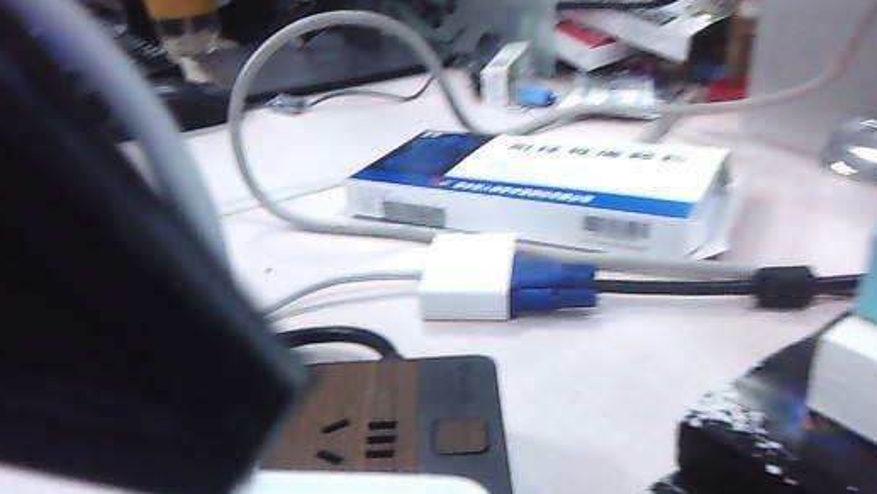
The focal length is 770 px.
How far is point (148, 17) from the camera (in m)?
0.978
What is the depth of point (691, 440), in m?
0.197
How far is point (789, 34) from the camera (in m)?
0.457
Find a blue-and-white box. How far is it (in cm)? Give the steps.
Pixel: (584, 194)
Edges: (348, 179), (729, 204)
Size in pixels = √((729 - 348)² + (204 - 179)²) = 382 px
Real size ≈ 20.3 cm
Depth = focal length × real size / size in pixels = 770 × 20.3 / 382 = 40.9 cm
